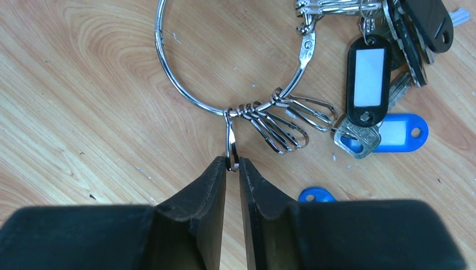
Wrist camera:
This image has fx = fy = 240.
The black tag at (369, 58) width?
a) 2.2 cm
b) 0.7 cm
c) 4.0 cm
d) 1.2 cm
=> a
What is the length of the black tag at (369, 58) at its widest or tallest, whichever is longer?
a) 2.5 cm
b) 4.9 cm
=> b
